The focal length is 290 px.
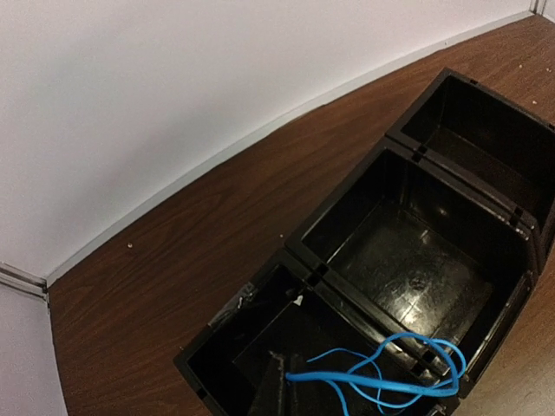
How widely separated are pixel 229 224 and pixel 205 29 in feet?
0.700

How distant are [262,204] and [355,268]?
0.406 ft

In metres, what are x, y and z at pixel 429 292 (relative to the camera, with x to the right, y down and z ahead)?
(0.129, 0.067, 0.233)

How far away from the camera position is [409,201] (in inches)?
9.88

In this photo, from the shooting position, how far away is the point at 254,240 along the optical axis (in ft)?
0.994

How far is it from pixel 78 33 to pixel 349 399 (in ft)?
1.341

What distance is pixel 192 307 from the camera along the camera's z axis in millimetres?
288

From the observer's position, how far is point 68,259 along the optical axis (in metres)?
0.382

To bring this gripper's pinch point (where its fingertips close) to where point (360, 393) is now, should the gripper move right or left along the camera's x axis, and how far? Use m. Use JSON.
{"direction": "right", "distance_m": 0.061}

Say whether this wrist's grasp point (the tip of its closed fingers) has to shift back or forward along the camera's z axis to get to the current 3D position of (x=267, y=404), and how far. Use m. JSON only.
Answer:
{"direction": "back", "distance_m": 0.030}

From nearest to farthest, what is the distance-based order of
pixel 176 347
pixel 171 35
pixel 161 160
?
pixel 171 35, pixel 176 347, pixel 161 160

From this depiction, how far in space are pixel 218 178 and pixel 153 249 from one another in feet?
0.394

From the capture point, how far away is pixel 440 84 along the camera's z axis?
0.231 m

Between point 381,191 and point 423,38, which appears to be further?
point 423,38

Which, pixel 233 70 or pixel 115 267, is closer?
pixel 233 70

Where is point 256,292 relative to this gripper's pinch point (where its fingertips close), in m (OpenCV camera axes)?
(-0.021, -0.001, 0.103)

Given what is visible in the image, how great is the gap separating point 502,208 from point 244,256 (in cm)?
24.1

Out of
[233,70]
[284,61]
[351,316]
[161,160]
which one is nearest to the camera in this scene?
[351,316]

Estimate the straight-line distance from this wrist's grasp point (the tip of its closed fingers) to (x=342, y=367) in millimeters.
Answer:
159

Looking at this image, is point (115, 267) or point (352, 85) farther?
point (352, 85)

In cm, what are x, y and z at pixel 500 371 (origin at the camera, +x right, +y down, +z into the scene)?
(18.9, 13.5, 18.3)

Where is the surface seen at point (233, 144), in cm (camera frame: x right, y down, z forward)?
(-7.0, -9.9, 38.7)

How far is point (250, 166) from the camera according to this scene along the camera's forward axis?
34.9 cm

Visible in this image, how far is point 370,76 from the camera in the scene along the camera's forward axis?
370 millimetres

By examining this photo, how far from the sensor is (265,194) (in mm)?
325

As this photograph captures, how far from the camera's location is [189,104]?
12.28 inches

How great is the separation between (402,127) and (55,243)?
1.594ft
